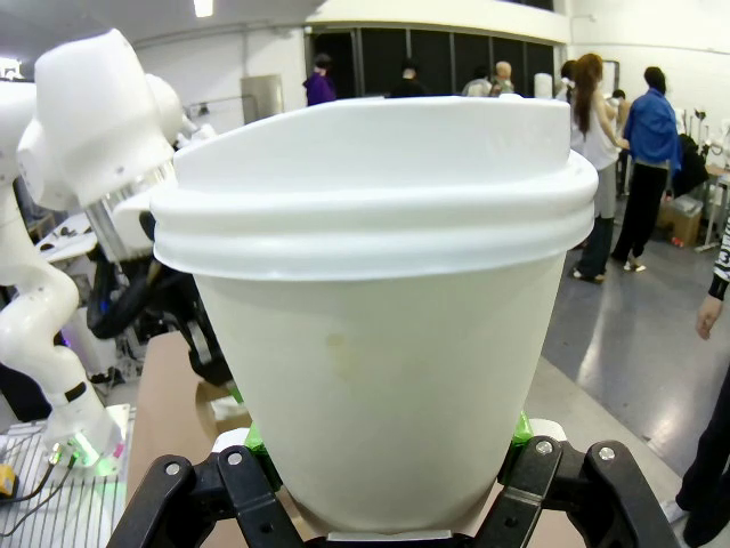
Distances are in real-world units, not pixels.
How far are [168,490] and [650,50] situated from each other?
6.390 meters

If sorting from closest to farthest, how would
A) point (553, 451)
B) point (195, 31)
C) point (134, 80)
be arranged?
point (553, 451), point (134, 80), point (195, 31)

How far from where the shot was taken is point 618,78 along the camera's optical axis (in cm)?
473.9

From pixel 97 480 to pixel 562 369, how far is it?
2142 mm

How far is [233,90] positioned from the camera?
5473mm

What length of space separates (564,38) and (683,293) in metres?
5.550

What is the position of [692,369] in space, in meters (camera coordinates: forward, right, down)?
(1.847, 1.918, 0.503)

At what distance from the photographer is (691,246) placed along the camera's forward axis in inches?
135.32

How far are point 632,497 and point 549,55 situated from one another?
314.16 inches

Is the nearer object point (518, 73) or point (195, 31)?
point (195, 31)

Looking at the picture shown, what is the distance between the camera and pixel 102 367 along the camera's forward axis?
2.118 meters

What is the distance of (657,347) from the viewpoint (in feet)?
6.855

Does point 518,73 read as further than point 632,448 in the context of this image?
Yes

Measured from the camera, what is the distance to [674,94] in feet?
12.674

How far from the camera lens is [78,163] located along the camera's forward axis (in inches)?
8.93

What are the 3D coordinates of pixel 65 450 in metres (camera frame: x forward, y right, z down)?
(0.674, -0.645, 0.360)

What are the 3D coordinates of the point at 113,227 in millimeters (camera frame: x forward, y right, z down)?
(251, -175, -39)

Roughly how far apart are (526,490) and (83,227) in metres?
2.831

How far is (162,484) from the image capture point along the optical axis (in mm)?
81

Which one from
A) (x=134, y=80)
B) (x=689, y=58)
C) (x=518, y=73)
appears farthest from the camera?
(x=518, y=73)

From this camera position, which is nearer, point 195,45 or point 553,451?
point 553,451

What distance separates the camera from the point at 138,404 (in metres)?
0.706

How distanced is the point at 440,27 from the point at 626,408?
19.618 ft
